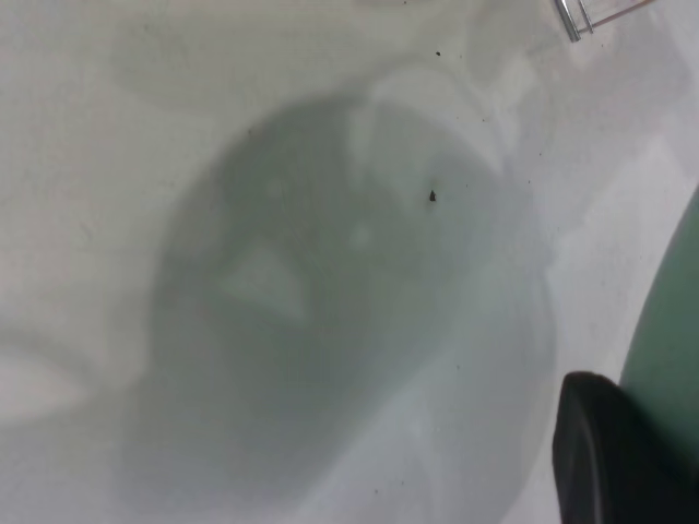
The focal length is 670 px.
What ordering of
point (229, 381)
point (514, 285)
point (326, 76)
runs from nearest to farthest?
point (229, 381) < point (326, 76) < point (514, 285)

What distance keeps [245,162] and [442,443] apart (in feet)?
0.46

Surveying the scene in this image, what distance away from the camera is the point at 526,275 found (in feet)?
1.06

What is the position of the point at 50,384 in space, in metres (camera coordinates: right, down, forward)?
(-0.083, 0.031, 0.183)

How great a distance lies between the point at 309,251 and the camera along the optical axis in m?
0.24

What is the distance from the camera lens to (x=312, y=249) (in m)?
0.24

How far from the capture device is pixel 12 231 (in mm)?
180

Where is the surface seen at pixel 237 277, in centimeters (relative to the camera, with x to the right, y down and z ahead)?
(-4.0, 0.3, 22.3)

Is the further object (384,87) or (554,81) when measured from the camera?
(554,81)

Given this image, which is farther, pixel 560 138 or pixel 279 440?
pixel 560 138

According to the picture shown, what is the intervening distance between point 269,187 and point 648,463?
0.546ft

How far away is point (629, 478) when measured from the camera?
0.09 m

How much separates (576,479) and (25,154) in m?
0.16

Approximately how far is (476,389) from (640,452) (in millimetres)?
196

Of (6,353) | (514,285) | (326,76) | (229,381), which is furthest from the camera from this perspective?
(514,285)

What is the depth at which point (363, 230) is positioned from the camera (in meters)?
0.26

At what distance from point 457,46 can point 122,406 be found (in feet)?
0.70

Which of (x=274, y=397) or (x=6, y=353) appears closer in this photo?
(x=6, y=353)

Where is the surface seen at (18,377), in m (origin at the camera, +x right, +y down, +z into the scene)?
(-0.089, 0.028, 0.177)

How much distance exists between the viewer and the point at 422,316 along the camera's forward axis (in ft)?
0.90

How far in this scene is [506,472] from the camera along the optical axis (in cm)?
30.0

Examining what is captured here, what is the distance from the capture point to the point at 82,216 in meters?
0.19

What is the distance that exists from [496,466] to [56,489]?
0.18 metres
